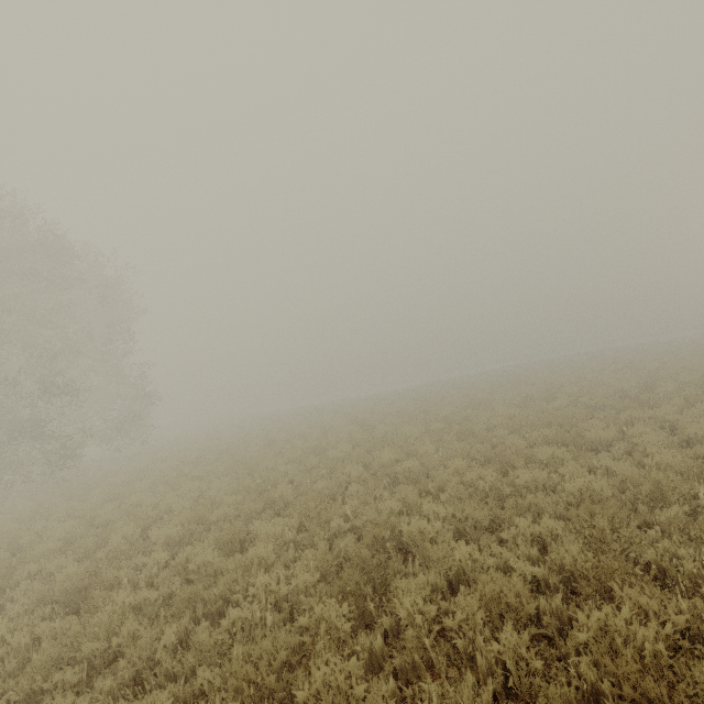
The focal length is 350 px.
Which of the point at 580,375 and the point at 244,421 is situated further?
the point at 244,421

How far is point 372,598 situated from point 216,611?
244 cm

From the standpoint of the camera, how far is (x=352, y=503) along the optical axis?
7898 millimetres

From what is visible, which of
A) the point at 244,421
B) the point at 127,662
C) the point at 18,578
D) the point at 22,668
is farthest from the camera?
the point at 244,421

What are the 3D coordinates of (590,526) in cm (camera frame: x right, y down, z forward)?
(333, 244, 492)

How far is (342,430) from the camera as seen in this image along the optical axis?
1923 cm

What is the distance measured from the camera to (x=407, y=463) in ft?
31.2

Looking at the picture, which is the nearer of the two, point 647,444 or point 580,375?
point 647,444

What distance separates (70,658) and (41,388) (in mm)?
16360

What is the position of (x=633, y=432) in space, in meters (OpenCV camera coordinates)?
(7.78, 2.24, 9.74)

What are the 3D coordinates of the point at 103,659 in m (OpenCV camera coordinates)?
(-3.39, 4.20, 4.80)

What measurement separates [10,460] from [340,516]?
20855 mm

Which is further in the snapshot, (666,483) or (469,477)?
(469,477)

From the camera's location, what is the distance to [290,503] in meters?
9.22

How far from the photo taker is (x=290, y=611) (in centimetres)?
503

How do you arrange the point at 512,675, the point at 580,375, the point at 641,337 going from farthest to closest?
the point at 641,337 > the point at 580,375 > the point at 512,675

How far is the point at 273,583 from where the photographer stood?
16.6 feet

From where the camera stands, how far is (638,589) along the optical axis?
3.39 meters

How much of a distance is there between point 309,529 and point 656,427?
32.1ft

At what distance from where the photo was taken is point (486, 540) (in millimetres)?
5723

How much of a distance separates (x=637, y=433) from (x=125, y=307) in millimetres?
33989

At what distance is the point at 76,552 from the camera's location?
837 centimetres
